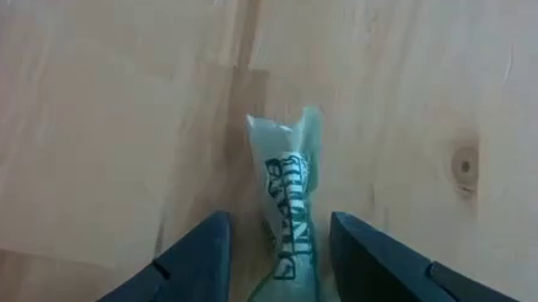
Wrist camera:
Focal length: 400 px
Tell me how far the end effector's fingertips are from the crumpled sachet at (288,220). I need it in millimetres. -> The fingertips are 18 millimetres from the crumpled sachet at (288,220).
